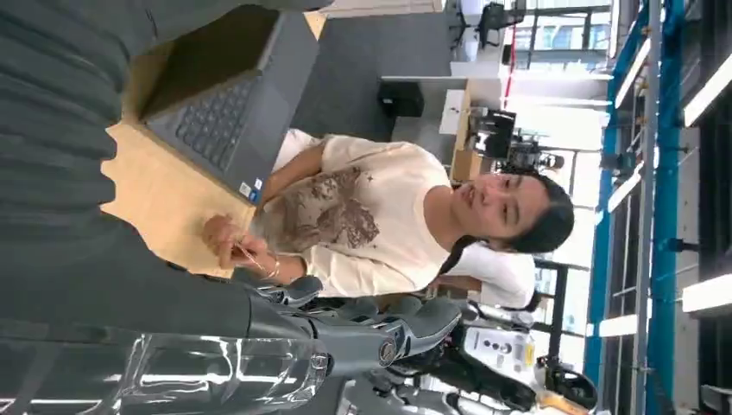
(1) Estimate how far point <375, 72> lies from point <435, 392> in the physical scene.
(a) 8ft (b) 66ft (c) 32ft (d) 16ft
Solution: a
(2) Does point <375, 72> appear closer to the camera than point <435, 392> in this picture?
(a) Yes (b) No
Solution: b
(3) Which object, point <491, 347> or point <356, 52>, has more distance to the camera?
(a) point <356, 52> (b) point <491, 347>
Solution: a
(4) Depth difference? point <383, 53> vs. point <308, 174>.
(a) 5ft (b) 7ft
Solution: b
